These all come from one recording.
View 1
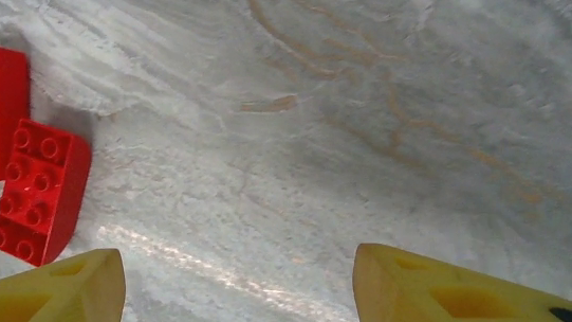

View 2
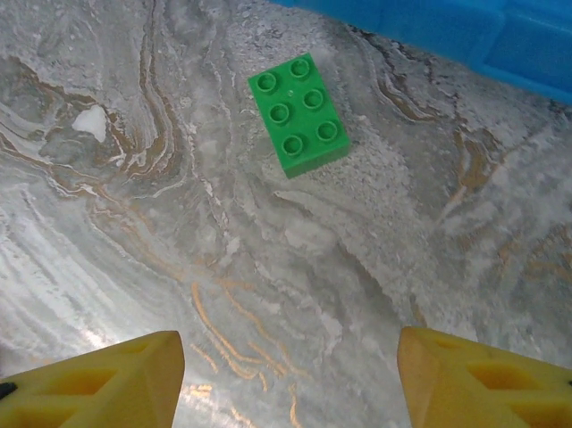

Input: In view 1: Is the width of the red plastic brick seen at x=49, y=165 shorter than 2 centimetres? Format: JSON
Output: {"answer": false}
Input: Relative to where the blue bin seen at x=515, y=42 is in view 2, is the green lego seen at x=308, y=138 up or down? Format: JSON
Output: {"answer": "down"}
